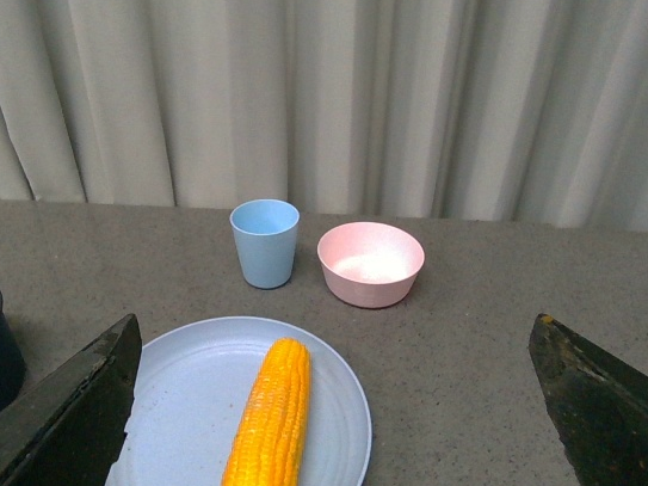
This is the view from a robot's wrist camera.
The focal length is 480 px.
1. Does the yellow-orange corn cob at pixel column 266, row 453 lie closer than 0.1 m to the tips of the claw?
no
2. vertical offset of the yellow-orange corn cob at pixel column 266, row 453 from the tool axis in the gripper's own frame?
down by 0.224 m
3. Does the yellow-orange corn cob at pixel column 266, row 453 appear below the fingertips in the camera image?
yes
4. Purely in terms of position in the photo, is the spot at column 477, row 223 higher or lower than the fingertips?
higher
